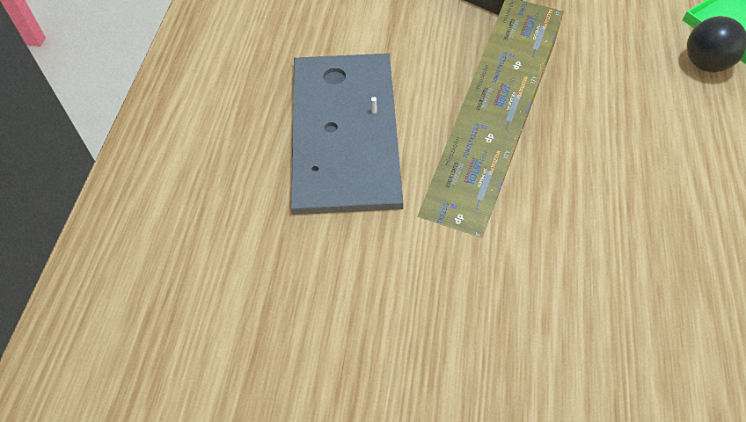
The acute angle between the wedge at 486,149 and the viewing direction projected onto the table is 23 deg.
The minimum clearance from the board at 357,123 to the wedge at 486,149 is 1.1 centimetres.
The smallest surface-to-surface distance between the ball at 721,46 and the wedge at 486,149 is 9.9 centimetres.
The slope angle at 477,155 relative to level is 9 deg.
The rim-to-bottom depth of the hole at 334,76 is 0.4 centimetres.
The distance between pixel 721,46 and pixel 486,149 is 19.9 centimetres.
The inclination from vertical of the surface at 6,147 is 0 deg.
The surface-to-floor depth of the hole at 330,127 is 0.4 centimetres.
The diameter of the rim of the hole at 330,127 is 1.0 centimetres.
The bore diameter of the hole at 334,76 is 1.8 centimetres.
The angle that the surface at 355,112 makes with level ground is 0 deg.
